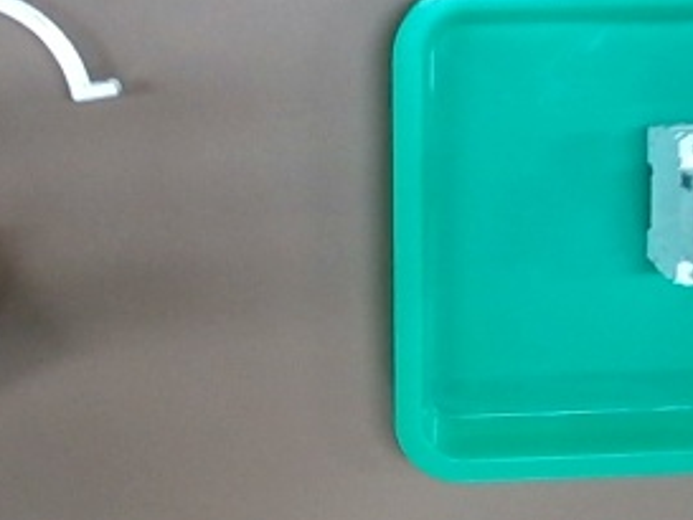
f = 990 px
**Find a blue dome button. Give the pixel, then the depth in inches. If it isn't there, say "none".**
none

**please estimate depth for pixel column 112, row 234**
20.2 in

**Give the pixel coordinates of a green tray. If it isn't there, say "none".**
column 511, row 348

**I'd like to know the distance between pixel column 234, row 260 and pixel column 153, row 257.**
1.7 in

